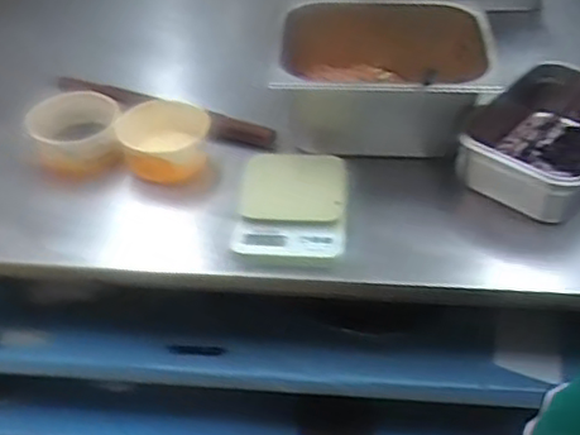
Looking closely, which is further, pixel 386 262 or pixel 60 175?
pixel 60 175

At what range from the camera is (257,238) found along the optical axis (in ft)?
3.030

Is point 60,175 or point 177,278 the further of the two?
point 60,175

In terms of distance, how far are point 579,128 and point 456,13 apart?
25.5 cm

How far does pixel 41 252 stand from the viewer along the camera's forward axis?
955 mm

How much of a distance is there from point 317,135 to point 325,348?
32.0 cm

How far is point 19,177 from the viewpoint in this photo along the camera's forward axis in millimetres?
1035

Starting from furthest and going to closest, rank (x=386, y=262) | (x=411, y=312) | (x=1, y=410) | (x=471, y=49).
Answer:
(x=1, y=410) > (x=471, y=49) > (x=411, y=312) > (x=386, y=262)

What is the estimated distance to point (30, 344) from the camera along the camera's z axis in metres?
1.118

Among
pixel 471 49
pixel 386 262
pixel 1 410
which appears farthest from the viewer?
pixel 1 410

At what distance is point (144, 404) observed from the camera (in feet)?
4.121

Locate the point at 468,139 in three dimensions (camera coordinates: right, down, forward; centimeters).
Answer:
(24.2, -10.6, 97.0)

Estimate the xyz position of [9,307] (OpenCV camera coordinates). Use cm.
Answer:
(-45.0, 14.5, 115.1)

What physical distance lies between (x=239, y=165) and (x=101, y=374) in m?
0.402

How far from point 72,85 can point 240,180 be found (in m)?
0.438

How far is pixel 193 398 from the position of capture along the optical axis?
1.240 meters

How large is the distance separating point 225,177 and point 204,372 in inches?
12.03

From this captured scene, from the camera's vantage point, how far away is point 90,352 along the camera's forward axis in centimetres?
111.5

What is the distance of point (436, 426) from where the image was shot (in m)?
1.222

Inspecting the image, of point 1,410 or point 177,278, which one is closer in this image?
point 177,278

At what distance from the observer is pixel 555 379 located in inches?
41.14

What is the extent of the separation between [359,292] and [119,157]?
406 mm

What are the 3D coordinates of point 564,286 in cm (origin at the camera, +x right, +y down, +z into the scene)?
(33.5, 8.4, 87.5)
